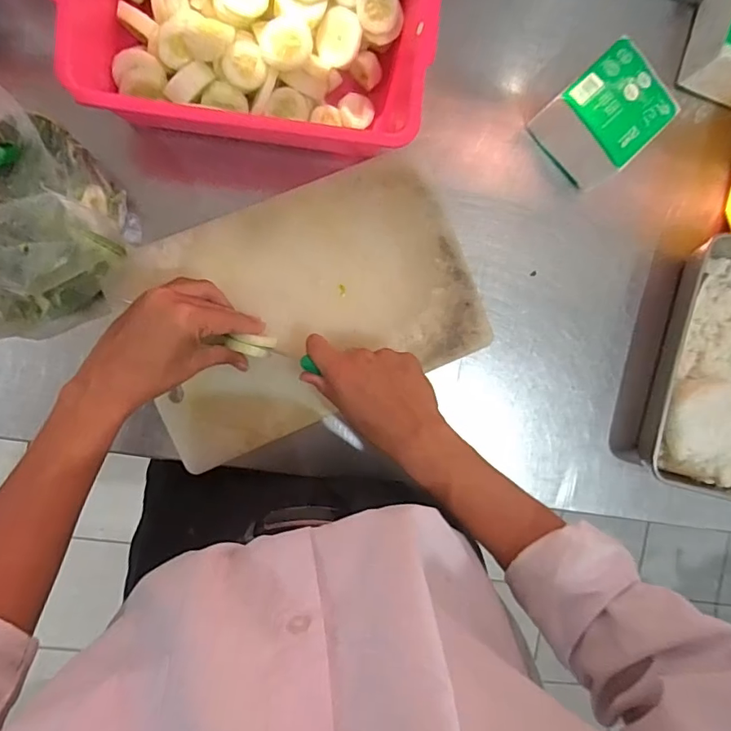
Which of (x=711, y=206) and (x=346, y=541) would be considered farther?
(x=711, y=206)

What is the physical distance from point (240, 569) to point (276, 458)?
222 millimetres

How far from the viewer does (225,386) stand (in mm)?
518

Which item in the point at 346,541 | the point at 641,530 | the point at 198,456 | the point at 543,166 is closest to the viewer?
the point at 346,541

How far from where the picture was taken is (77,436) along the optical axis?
0.373 meters

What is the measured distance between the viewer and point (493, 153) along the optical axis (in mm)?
558

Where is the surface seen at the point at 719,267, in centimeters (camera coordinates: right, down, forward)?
(41.2, -11.4, 59.0)

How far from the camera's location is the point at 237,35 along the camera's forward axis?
460 mm

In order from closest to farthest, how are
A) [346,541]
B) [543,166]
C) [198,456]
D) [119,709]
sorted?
[119,709] → [346,541] → [198,456] → [543,166]

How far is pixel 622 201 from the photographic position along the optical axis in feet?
1.930

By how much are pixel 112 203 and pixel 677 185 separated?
0.618 meters

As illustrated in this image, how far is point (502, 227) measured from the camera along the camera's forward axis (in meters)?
0.561

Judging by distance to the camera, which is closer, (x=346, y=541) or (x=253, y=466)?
(x=346, y=541)

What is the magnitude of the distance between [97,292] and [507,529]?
0.430 m

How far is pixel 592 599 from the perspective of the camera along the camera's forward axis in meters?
0.346

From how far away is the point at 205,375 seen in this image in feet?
1.693

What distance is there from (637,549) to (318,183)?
161.3cm

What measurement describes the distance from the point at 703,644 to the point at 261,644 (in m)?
0.264

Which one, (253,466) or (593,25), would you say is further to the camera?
(593,25)

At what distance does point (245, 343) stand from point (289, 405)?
0.299 feet

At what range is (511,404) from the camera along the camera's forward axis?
0.584 meters

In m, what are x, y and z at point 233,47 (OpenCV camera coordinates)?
(-0.117, -0.282, 0.450)

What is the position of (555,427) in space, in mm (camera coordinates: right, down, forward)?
(220, 72, 588)
